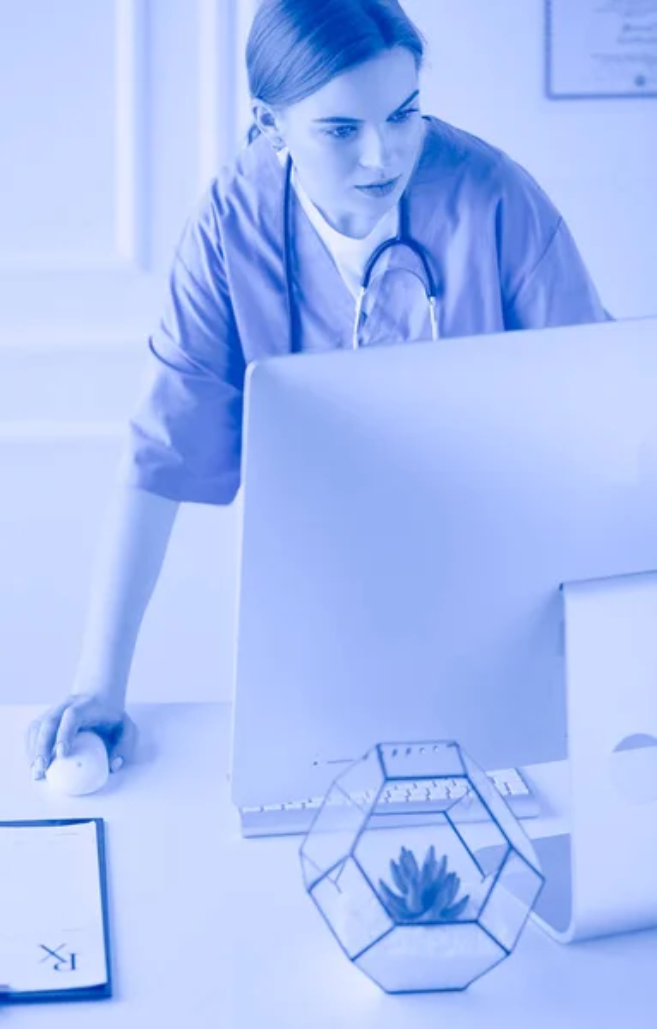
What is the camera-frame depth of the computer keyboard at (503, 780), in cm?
218.9
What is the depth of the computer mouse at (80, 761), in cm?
227.4
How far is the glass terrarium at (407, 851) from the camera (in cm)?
191.2
